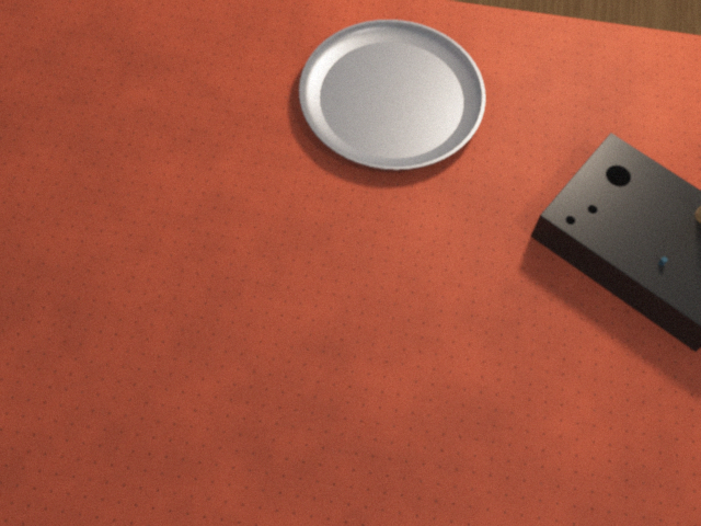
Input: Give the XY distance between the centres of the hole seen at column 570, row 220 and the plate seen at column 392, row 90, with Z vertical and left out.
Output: 19.4 cm
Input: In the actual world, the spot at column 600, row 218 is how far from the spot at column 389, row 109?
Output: 20.6 cm
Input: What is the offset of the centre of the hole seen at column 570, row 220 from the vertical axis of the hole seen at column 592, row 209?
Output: 2.1 cm
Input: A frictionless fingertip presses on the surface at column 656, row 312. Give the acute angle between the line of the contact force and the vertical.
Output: 90 deg
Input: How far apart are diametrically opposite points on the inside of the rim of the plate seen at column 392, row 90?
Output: 15.7 cm
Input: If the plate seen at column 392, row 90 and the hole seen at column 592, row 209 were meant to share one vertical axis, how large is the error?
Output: 20.1 cm
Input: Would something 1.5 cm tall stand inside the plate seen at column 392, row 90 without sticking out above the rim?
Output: no
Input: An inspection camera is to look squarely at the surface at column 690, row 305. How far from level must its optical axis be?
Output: 90 deg
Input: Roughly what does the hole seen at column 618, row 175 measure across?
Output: 2.0 cm
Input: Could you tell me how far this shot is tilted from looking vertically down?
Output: 27 deg
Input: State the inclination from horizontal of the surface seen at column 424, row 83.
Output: 0 deg
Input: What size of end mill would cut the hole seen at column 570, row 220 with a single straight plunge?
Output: 0.8 cm
